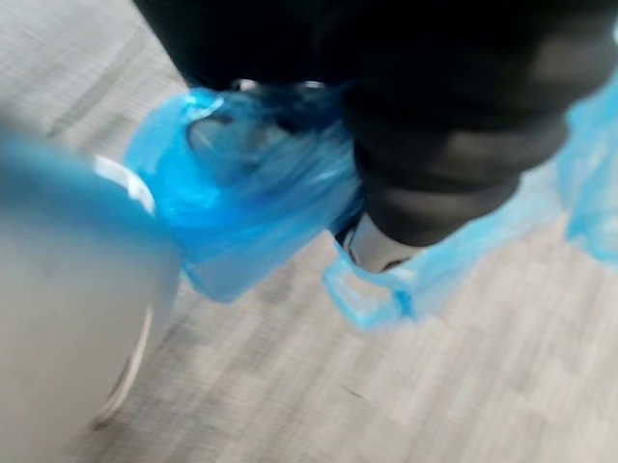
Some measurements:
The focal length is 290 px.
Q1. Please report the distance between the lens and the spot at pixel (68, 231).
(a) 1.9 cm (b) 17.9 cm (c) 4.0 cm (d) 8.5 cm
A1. d

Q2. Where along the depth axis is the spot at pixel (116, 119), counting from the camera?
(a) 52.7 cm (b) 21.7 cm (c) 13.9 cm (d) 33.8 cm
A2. a

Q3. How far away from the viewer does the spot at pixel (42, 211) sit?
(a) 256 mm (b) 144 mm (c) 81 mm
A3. c

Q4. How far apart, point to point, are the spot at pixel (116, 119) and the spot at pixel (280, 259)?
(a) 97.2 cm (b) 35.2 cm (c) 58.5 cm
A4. c

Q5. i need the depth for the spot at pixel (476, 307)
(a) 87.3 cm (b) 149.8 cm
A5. a

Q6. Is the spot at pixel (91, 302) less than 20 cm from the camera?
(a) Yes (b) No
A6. a

